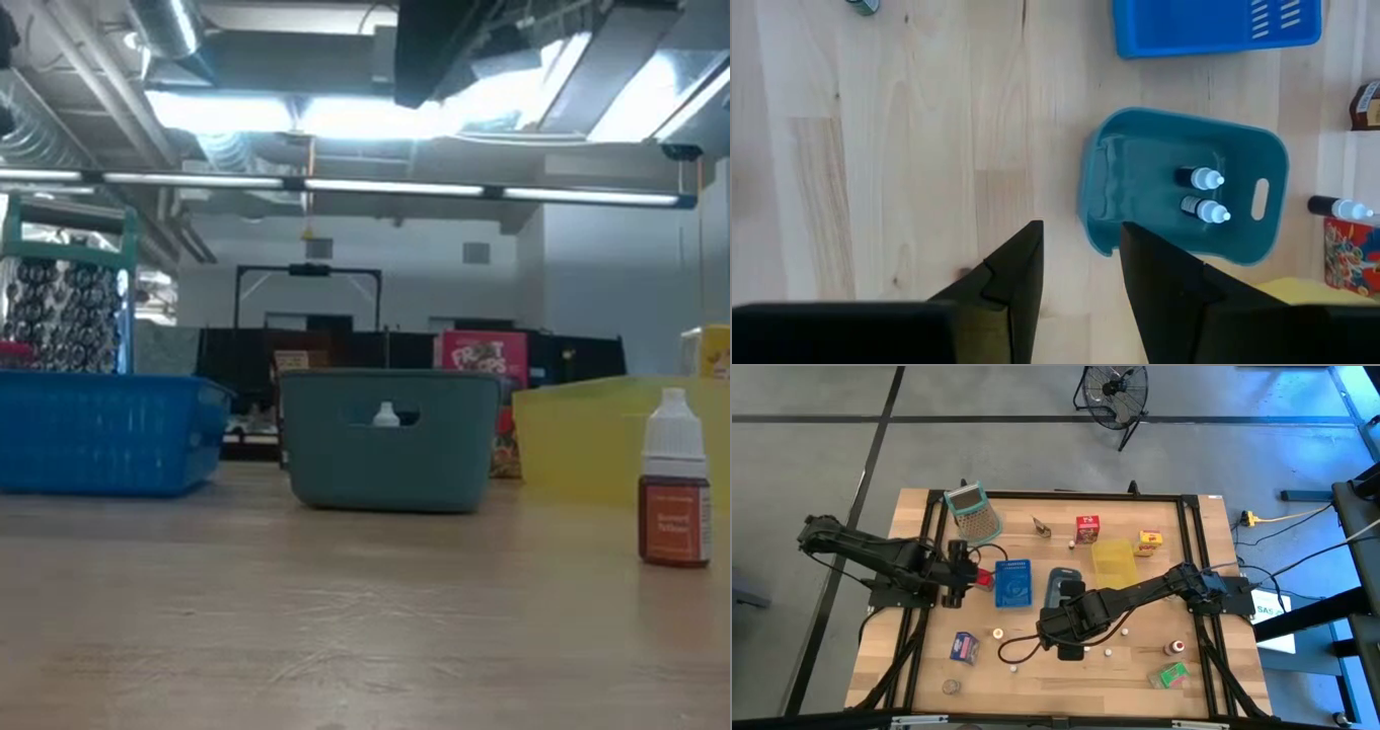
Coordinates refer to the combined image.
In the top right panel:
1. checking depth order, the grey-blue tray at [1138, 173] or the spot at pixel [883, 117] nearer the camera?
The spot at pixel [883, 117]
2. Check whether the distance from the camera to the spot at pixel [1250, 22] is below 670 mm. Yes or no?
Yes
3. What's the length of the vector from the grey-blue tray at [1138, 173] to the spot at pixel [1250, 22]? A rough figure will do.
Approximately 168 mm
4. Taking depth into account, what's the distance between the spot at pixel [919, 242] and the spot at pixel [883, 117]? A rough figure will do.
Approximately 99 mm
